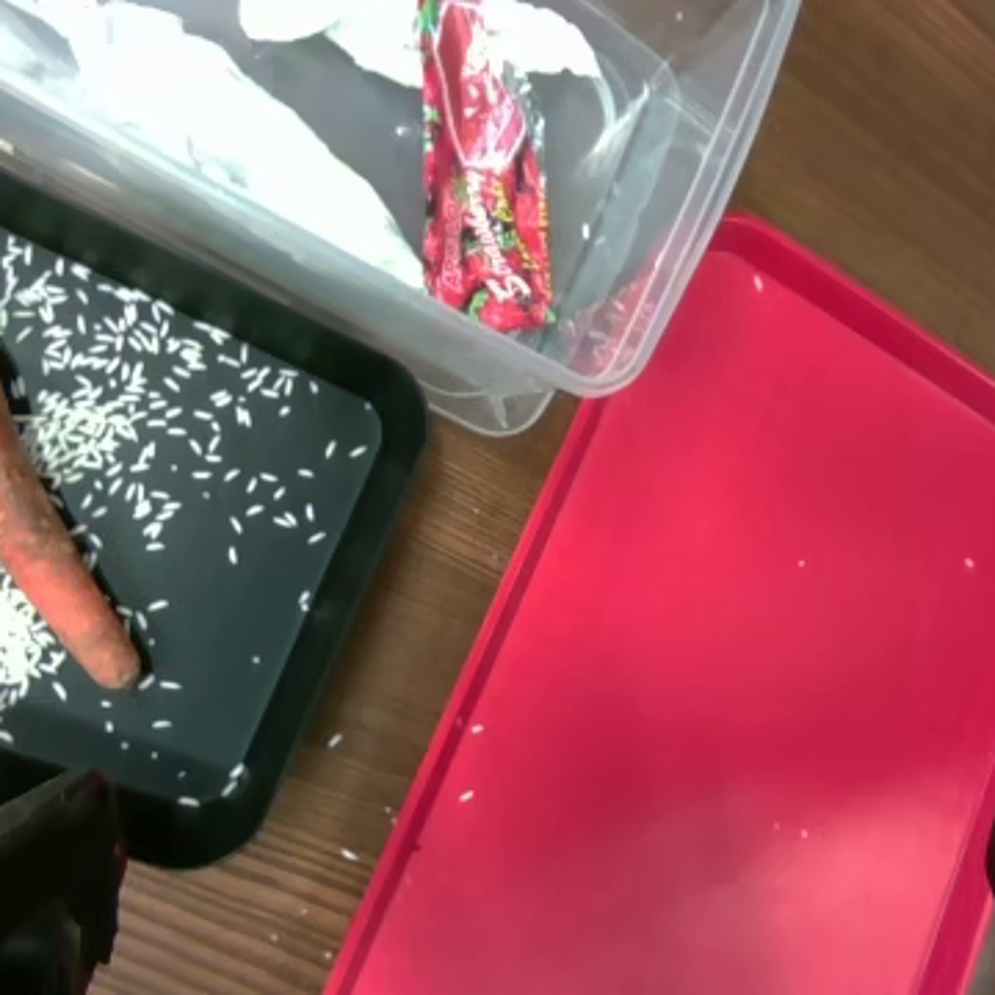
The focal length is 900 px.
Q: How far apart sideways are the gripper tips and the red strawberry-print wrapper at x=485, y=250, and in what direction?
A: left 3 cm
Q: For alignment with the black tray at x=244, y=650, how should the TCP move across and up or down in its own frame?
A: left 12 cm and down 13 cm
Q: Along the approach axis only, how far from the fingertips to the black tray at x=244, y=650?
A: 20 cm
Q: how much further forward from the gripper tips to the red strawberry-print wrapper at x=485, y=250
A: 29 cm
